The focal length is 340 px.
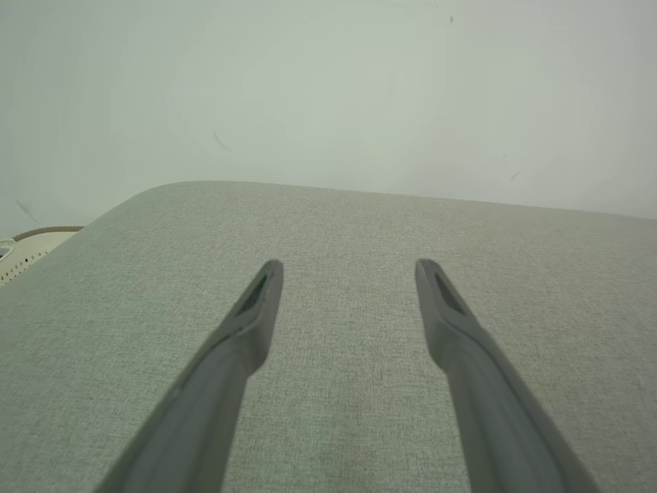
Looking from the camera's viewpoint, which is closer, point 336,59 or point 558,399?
point 558,399

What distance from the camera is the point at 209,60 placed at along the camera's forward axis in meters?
0.56

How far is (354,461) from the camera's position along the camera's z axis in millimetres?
172

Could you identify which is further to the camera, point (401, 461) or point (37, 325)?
point (37, 325)

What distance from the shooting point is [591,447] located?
173 millimetres

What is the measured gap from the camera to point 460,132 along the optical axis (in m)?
0.58

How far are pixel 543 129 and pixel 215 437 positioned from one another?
0.69 meters

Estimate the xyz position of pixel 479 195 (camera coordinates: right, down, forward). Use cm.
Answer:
(29.4, -9.9, 63.5)

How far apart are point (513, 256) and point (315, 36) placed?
460 mm

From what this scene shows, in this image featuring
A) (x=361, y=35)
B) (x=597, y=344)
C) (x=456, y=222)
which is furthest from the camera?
(x=361, y=35)

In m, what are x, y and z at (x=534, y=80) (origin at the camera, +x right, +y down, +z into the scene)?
(0.347, -0.281, 0.532)

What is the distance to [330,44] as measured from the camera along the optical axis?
53.6 centimetres

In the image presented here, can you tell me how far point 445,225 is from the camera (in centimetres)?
37.0

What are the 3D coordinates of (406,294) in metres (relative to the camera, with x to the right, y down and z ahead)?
(0.062, 0.038, 0.264)

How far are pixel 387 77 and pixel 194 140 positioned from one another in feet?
1.21

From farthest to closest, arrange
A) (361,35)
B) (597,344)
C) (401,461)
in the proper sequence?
(361,35), (597,344), (401,461)

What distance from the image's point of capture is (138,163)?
655 mm

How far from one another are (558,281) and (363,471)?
234mm

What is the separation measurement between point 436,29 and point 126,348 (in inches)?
23.34

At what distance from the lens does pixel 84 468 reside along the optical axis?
0.17m

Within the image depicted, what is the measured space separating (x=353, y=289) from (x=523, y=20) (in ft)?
1.77

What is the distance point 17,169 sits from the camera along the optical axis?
68.1cm

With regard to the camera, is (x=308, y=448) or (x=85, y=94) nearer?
(x=308, y=448)
